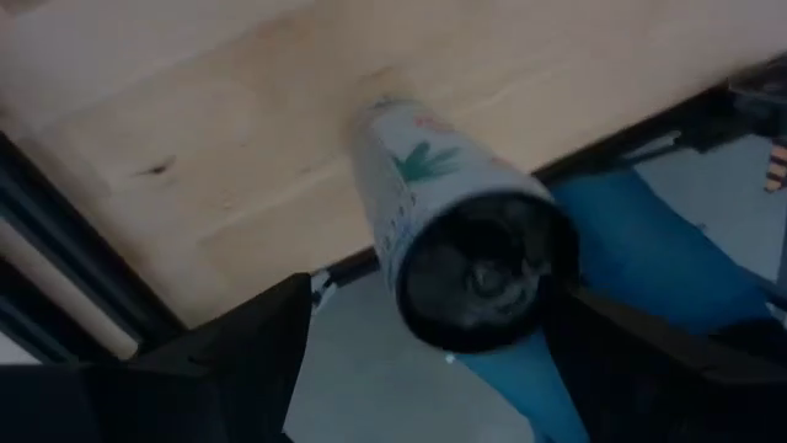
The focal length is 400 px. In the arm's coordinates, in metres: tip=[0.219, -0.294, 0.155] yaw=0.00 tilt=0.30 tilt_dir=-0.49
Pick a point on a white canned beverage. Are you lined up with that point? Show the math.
White canned beverage: at (471, 229)
Where the gripper would land: (424, 279)
Error right in the picture ≈ 0.015 m
Error up in the picture ≈ 0.013 m
Picture right, in the arm's axes = (cos(yaw), sin(yaw)) = (cos(0.00), sin(0.00)) = (1.000, 0.000)
Picture up, in the arm's axes = (-sin(yaw), cos(yaw)) = (0.000, 1.000)
Move = error right × picture right + error up × picture up = 0.015 × (1.000, 0.000) + 0.013 × (0.000, 1.000) = (0.015, 0.013) m
Goal = tip + move = (0.219, -0.294) + (0.015, 0.013) = (0.234, -0.281) m
Length of the move = √(0.015² + 0.013²) = 0.01985 m
Lined up (within 0.02 m)? 0.01985 < 0.02, so yes
